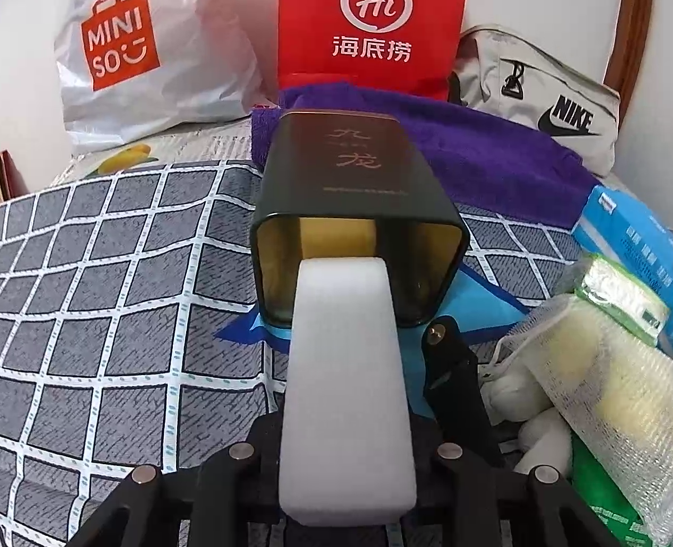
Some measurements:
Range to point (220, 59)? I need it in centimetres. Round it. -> 28
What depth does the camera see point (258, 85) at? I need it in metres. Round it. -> 0.36
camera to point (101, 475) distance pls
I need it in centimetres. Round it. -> 8
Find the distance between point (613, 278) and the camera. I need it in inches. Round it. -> 4
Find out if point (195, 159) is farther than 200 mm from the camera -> yes
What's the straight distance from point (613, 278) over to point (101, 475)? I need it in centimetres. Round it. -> 23
